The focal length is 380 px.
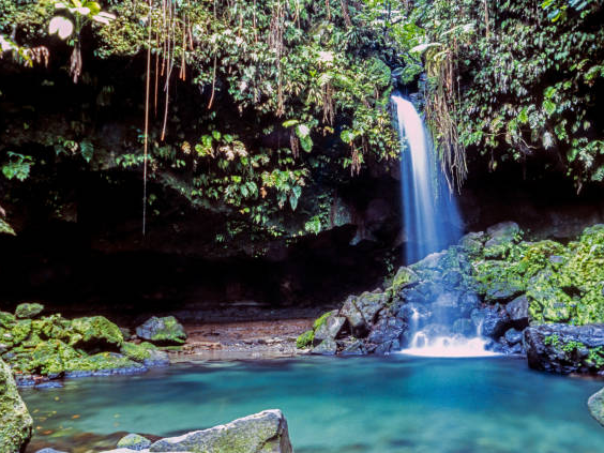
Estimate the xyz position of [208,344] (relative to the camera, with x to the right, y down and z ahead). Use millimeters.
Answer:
(-2443, 3070, 9814)

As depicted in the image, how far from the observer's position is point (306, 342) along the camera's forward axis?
9.41 m

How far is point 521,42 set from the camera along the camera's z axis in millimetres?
9392

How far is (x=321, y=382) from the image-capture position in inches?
235

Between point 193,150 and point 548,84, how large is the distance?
8.89 metres

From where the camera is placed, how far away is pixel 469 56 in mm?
10118

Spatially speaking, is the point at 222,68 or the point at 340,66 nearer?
the point at 222,68

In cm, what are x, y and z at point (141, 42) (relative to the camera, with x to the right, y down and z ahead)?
(-323, -371, 759)

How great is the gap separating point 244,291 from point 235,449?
10.8 m

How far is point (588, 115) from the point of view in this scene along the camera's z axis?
29.8 ft

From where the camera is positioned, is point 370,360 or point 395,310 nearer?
point 370,360

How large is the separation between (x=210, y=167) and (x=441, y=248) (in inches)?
339

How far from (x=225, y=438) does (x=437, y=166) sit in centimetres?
1097

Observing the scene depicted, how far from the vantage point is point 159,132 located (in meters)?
8.90

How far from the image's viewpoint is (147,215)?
1011 centimetres

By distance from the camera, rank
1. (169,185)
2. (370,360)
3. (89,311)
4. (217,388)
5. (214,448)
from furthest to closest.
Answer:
(89,311) > (169,185) > (370,360) > (217,388) > (214,448)

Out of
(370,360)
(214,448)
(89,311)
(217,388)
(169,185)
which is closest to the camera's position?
(214,448)

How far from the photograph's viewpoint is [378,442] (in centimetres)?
360

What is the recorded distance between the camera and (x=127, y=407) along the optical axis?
4649 millimetres

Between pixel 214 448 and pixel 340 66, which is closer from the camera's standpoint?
pixel 214 448

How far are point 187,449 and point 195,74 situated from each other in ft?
25.6

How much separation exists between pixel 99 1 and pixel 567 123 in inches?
426

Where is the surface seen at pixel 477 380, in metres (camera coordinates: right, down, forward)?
(2.72, 2.40, 5.89)
